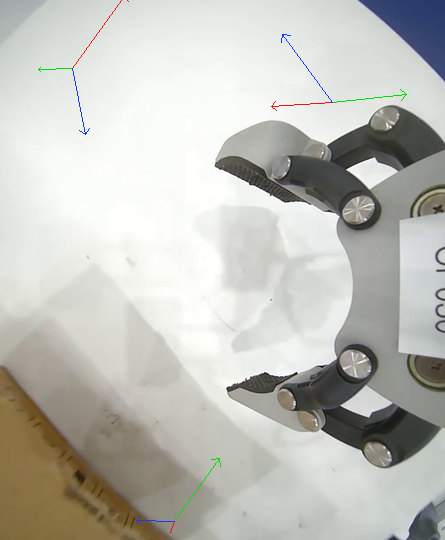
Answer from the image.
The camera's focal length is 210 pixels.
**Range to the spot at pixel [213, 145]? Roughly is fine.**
The spot at pixel [213, 145] sits about 0.71 m away.

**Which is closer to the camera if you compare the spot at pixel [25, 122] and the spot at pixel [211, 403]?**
It's the spot at pixel [211, 403].

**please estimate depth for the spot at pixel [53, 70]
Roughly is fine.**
Around 0.78 m.

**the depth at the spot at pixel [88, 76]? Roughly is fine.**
Its depth is about 0.77 m.

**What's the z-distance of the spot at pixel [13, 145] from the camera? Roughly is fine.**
Estimated at 0.75 m.

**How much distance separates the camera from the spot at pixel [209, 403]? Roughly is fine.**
I'd say 0.65 m.

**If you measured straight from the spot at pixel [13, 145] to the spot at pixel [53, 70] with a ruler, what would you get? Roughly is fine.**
Estimated: 0.36 m.

